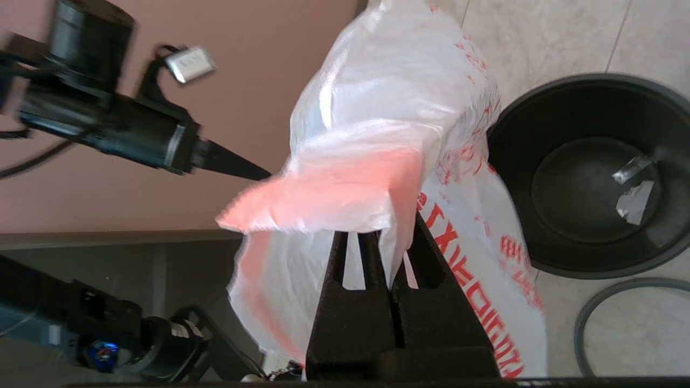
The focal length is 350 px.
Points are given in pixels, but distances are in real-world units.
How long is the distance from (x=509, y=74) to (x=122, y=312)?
31.76 inches

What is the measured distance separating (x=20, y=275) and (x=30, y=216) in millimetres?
293

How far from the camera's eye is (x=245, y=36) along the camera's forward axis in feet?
2.540

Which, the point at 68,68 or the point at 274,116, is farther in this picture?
the point at 274,116

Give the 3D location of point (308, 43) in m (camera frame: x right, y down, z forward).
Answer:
(-0.093, -0.387, 0.902)

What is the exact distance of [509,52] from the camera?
2.329 ft

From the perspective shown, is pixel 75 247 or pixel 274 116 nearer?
pixel 75 247

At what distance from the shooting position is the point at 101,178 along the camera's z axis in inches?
25.60

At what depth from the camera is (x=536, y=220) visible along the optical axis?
0.657 meters

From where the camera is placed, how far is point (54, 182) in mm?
597

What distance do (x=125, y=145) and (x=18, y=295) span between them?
20.3 centimetres

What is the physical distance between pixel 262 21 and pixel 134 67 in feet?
0.977

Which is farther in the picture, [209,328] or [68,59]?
[209,328]

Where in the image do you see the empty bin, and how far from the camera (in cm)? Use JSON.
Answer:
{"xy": [587, 172], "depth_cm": 62.0}

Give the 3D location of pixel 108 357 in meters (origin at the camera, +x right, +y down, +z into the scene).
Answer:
(-0.337, 0.235, 0.496)

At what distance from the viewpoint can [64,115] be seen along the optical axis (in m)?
0.302

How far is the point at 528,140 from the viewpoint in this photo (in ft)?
1.911

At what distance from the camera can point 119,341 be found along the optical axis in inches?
19.51
